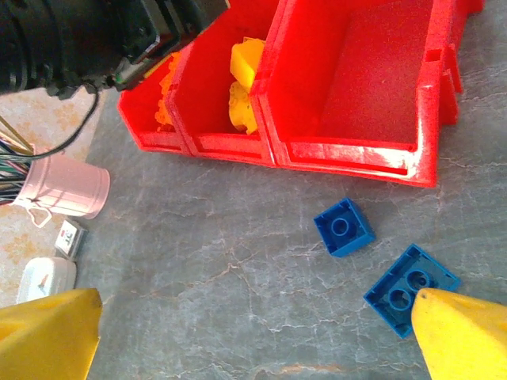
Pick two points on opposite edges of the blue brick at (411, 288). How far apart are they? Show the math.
Real size ≈ 4.7 cm
Endpoints: (383, 317), (438, 262)
Size in the image = √((438 - 383)² + (317 - 262)²) = 78 px
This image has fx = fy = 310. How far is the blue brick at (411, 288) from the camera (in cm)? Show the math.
Distance from the camera = focal length · real size / size in the image = 310 · 4.7 / 78 = 18.7 cm
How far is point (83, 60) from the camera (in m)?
0.173
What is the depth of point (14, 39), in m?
0.144
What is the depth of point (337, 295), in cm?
23.4
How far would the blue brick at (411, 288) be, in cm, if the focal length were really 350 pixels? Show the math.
Distance from the camera = focal length · real size / size in the image = 350 · 4.7 / 78 = 21.1 cm
